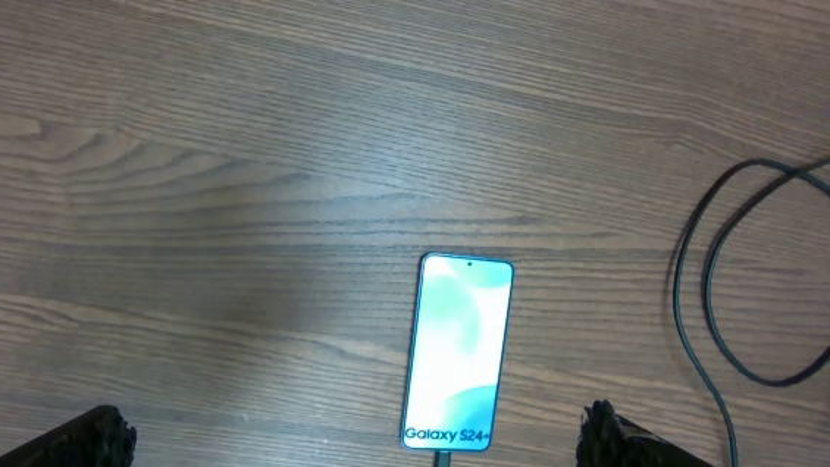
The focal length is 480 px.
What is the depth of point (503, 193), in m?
0.379
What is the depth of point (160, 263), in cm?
34.8
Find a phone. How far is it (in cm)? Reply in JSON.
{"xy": [466, 284], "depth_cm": 37.3}
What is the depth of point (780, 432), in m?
0.441
